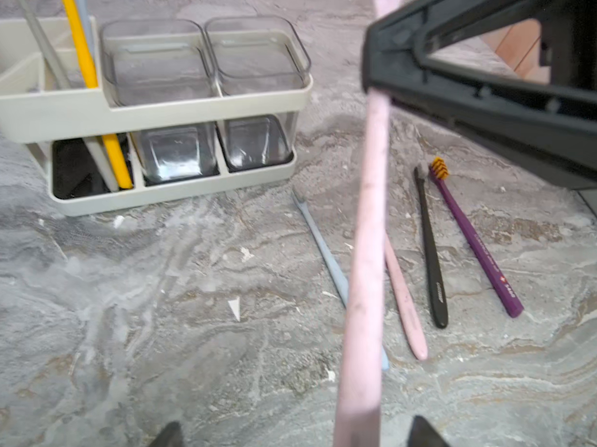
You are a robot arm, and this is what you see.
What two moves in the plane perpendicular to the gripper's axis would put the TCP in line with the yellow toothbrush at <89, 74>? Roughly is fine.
Left by 14 cm; up by 9 cm.
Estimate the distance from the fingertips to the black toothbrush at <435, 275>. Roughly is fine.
25 cm.
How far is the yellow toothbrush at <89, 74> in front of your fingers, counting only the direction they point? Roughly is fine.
18 cm.
